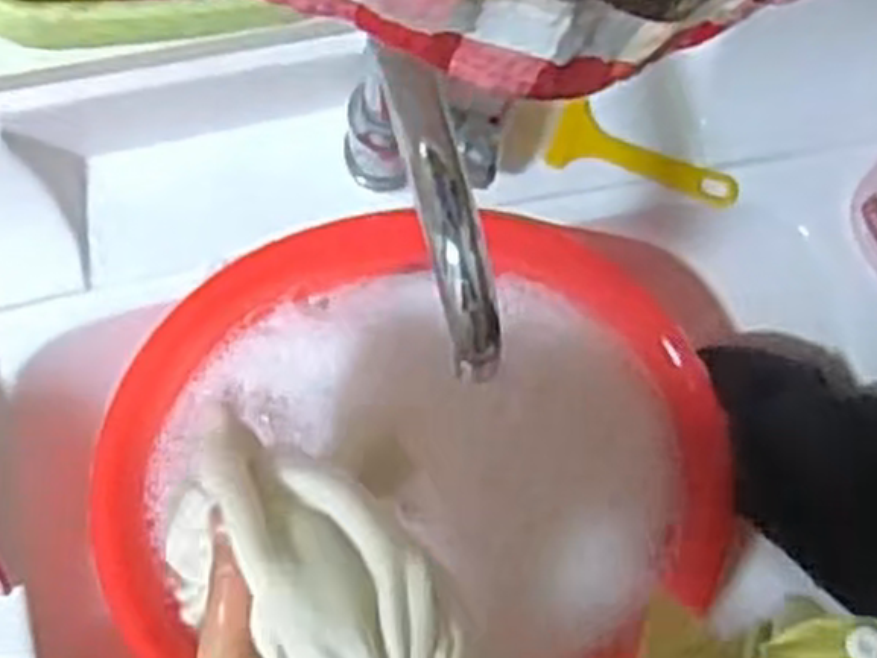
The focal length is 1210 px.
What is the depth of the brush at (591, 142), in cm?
70.7
